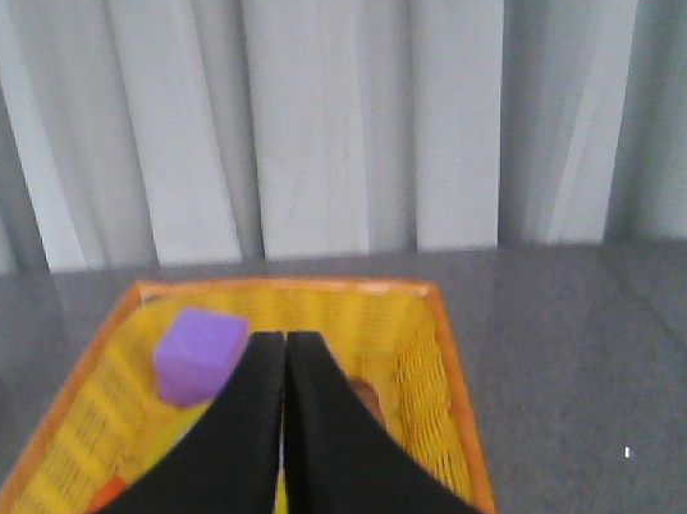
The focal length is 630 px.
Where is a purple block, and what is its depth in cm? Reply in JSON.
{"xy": [196, 354], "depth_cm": 50.2}
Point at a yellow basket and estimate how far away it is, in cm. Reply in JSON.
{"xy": [384, 327], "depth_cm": 58.0}
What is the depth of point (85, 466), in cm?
44.9
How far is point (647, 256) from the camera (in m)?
0.71
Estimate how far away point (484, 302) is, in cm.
65.0
